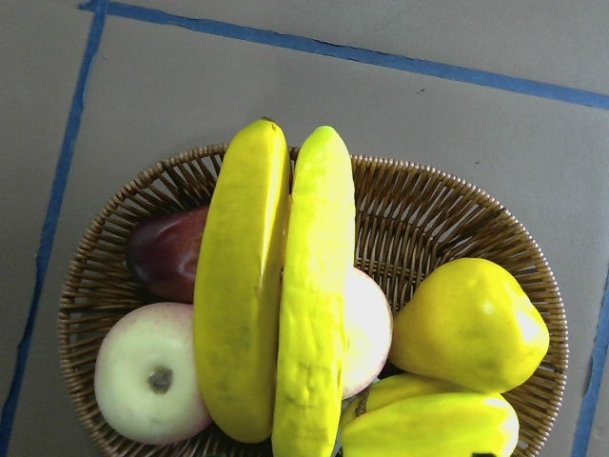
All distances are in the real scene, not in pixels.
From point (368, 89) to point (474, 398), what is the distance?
0.697 feet

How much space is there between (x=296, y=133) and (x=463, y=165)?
12.2 cm

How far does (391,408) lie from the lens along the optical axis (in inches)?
9.66

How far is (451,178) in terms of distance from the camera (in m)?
0.268

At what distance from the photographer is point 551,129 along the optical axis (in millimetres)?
312

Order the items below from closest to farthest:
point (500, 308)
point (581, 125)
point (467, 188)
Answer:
point (500, 308), point (467, 188), point (581, 125)

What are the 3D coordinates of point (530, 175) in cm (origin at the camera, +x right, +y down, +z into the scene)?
(16.0, -3.6, 31.2)

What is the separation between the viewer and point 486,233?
0.281 meters

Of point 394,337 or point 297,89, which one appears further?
point 297,89

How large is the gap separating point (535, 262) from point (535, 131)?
0.103 meters

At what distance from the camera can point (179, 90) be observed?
0.320 meters

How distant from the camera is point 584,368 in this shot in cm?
30.9

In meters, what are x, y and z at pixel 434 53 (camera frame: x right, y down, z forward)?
(0.092, -0.124, 0.316)

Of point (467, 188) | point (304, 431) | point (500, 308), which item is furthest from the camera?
point (467, 188)

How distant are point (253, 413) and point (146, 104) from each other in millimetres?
228

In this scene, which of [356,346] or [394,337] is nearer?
[356,346]

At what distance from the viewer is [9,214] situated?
0.323 meters

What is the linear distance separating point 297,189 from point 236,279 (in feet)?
0.178

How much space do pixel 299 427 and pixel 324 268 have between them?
0.243ft

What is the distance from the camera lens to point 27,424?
31.9cm

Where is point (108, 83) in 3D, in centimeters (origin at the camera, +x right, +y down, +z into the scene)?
(-14.4, -10.5, 32.2)

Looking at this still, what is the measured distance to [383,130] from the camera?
1.035 ft

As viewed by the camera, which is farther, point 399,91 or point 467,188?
point 399,91
